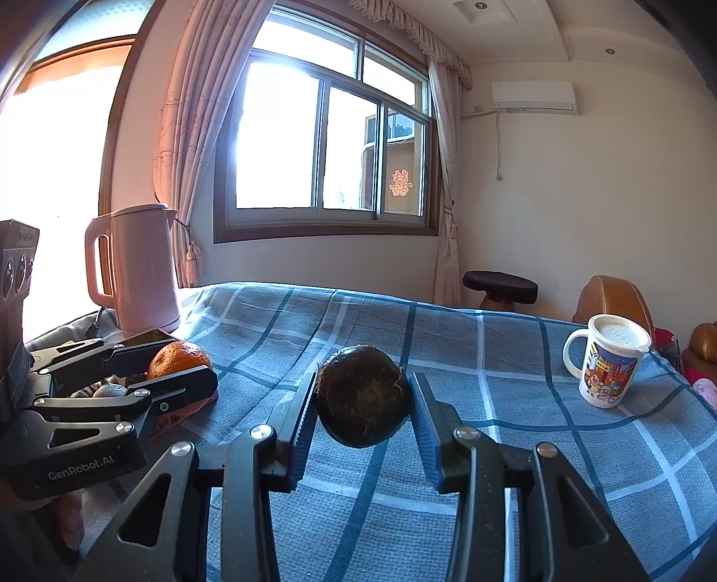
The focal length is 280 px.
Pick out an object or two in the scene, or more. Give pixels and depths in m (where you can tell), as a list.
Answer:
- dark brown round fruit (363, 396): 0.103 m
- pink kettle (138, 272): 0.350 m
- mandarin (179, 358): 0.130 m
- blue checked tablecloth (448, 349): 0.362 m
- lid (617, 330)

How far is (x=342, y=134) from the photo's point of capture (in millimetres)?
1505

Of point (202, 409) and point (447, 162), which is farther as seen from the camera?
point (447, 162)

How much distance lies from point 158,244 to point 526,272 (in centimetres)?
247.8

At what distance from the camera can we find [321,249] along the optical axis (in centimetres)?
152.2

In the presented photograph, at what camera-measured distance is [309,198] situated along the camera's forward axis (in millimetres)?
1491

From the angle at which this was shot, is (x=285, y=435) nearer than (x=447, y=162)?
Yes

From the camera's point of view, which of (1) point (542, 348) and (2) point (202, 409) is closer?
(2) point (202, 409)

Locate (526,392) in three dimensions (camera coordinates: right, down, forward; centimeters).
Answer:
(20.4, 10.5, 28.6)

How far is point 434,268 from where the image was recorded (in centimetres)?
242.2

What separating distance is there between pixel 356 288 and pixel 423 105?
181.4cm

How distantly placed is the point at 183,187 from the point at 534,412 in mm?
1213

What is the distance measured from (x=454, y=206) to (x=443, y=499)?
2.505 metres

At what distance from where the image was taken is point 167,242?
390 millimetres

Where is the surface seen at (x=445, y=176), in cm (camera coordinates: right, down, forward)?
(71.5, -113.1, 209.0)

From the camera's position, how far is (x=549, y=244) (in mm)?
1878

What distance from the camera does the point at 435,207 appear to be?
223.0cm

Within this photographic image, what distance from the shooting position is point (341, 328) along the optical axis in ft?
1.322
